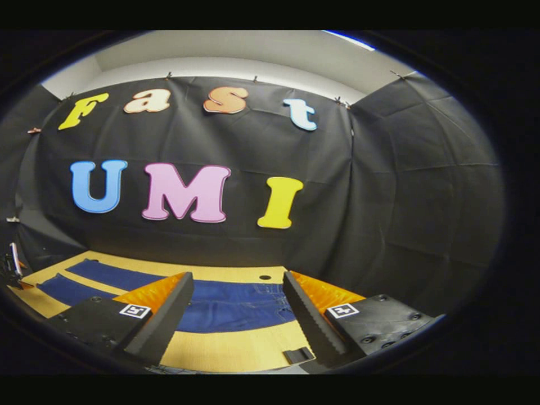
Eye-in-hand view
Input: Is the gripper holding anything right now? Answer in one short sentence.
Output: No, its jaws are open with nothing held between them.
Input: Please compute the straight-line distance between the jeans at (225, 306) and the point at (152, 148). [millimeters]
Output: 803
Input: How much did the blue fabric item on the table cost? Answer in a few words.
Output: Can't tell from the photo.
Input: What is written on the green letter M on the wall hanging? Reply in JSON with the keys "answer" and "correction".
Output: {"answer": null, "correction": "The letter M is pink, not green, and no writing can be seen on it."}
